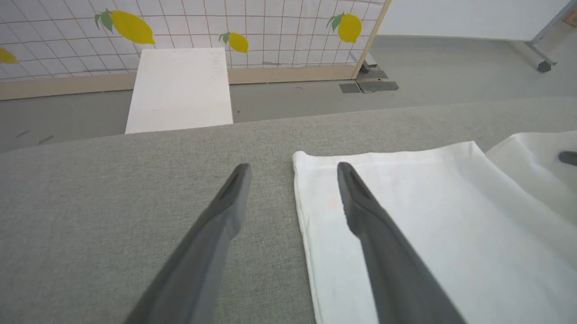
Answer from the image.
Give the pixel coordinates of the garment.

[428, 225]

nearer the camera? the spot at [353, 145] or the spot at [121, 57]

The spot at [353, 145].

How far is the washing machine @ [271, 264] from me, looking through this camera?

Not found.

